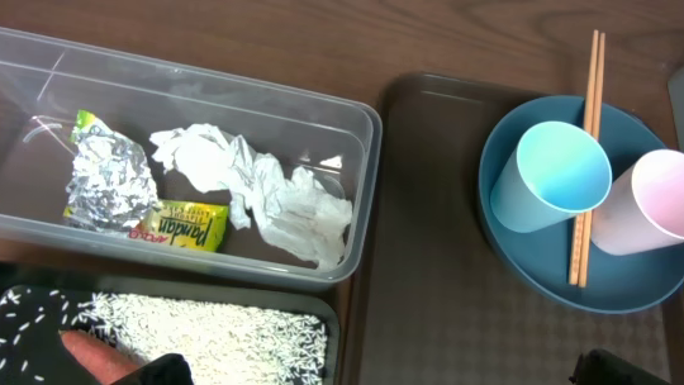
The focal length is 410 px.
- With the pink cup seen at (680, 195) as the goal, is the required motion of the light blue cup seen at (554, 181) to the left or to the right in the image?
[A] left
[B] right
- B
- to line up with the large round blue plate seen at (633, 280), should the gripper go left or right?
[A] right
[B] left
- A
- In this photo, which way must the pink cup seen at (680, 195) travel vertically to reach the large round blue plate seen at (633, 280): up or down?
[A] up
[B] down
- B
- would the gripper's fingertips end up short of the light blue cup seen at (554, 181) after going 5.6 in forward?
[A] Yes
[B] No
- A
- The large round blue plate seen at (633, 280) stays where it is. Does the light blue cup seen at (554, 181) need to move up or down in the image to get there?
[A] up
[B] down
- B
